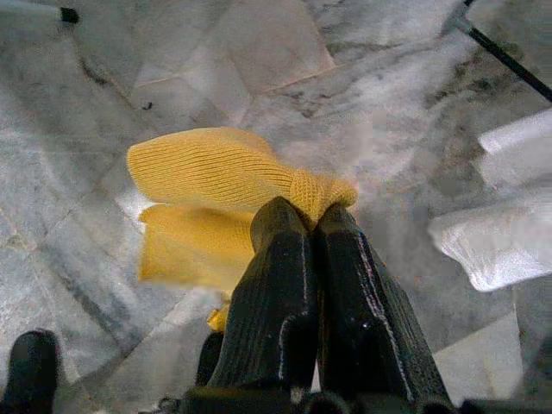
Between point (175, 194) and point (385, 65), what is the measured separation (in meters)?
0.803

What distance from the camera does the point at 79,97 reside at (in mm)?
707

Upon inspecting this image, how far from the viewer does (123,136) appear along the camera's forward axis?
697 millimetres

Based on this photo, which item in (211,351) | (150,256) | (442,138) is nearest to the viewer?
(150,256)

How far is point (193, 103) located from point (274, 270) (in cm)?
72.2

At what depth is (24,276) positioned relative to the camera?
62.4 cm

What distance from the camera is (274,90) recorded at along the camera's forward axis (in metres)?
0.752

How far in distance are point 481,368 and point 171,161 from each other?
2.617ft

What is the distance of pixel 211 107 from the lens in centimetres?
73.1

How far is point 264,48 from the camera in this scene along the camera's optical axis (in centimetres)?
77.4

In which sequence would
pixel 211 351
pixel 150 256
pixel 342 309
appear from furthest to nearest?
1. pixel 211 351
2. pixel 150 256
3. pixel 342 309

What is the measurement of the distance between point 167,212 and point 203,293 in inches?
21.36

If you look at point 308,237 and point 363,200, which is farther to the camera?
point 363,200

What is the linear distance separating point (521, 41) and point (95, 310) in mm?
1134

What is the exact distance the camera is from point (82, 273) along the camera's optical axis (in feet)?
2.083

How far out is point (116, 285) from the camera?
636 millimetres

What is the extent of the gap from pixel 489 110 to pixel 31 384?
3.400ft

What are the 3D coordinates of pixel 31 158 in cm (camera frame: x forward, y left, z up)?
(67.0, 47.0, 8.9)

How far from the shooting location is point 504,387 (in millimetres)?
683

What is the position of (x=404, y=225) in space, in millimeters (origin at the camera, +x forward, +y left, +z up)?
(715, -265, -43)

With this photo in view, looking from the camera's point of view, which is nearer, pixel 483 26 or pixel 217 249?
pixel 217 249

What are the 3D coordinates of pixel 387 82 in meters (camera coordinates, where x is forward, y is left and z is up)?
(0.786, -0.253, 0.275)
